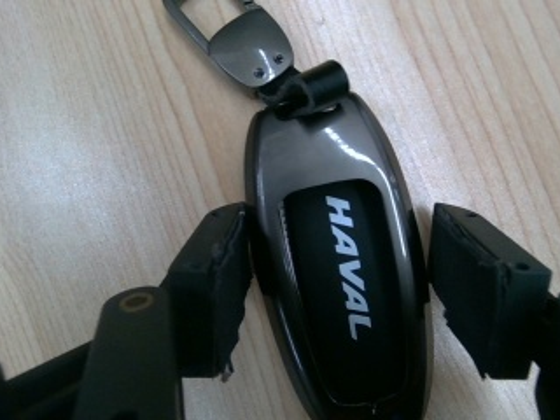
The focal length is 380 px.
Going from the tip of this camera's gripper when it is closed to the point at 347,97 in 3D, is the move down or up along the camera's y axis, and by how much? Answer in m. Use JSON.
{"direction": "up", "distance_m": 0.034}

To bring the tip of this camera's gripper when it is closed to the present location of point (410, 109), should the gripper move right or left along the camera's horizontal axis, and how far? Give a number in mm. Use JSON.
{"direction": "right", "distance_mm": 22}

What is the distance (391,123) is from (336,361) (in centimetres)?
6.8

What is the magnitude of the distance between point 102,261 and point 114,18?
0.074m

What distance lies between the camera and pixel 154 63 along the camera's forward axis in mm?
117

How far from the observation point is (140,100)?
0.117 meters

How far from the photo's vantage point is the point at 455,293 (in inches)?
3.07

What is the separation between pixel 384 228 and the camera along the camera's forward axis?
0.303ft

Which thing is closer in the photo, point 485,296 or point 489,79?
point 485,296

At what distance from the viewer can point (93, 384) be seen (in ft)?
0.158

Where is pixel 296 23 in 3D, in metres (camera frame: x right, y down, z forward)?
(0.005, -0.056, 0.114)

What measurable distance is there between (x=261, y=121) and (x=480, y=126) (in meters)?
0.065

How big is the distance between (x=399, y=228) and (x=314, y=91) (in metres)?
0.038

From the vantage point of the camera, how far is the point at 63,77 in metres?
0.119

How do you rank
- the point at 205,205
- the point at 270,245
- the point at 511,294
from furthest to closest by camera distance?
1. the point at 205,205
2. the point at 270,245
3. the point at 511,294

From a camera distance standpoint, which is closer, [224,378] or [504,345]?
[504,345]

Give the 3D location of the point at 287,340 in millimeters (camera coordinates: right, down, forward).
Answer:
(2, 33, 96)

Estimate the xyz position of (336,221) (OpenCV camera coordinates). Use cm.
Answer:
(1.4, 0.3, 9.5)

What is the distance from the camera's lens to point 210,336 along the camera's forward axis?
67mm

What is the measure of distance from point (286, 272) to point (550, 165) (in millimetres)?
83

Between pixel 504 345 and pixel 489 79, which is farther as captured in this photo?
pixel 489 79

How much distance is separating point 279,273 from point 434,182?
0.054m

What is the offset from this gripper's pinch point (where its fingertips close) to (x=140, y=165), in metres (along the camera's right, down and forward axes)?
(-0.058, -0.020, 0.004)

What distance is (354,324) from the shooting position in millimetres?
95

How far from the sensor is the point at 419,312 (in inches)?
3.30

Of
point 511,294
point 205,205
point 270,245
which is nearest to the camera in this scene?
point 511,294

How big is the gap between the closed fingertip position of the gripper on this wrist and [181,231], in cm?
4.5
